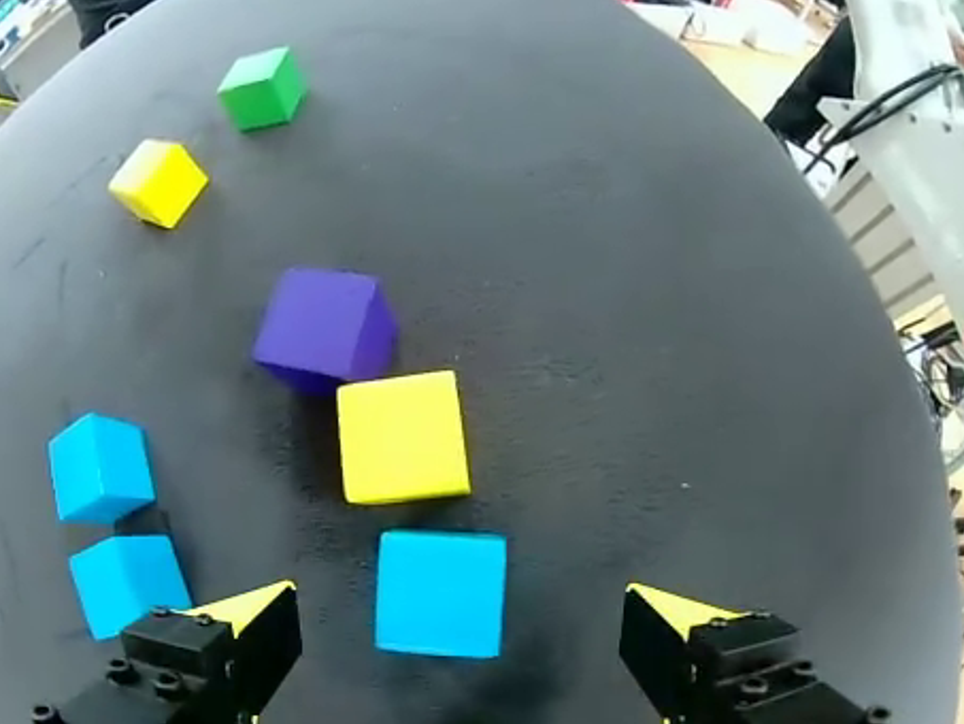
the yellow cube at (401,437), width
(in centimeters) 3.1
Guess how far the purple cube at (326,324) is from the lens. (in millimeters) 115
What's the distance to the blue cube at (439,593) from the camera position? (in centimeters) 10.3
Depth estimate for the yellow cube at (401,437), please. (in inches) 4.3
